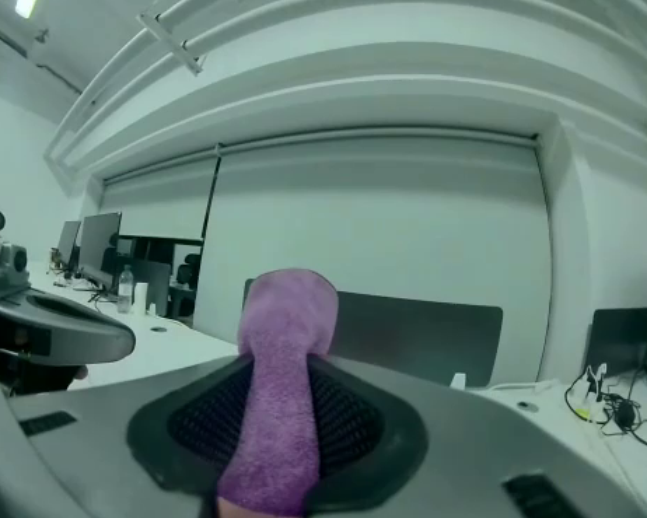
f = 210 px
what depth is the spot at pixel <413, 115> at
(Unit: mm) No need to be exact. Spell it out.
Eight hundred forty-one millimetres

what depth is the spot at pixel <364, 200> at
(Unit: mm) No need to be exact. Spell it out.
Nine hundred twenty-seven millimetres

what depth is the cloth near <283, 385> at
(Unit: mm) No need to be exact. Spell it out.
Ninety millimetres

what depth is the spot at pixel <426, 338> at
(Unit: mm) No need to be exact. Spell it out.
Five hundred sixty-six millimetres

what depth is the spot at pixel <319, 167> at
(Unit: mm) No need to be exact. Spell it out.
Nine hundred eighty-eight millimetres

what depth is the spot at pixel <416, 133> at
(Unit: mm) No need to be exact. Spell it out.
Eight hundred ninety-two millimetres

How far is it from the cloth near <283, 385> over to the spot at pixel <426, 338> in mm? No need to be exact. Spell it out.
Five hundred eighty-nine millimetres

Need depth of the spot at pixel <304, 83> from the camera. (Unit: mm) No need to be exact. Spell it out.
Eight hundred seventy-two millimetres

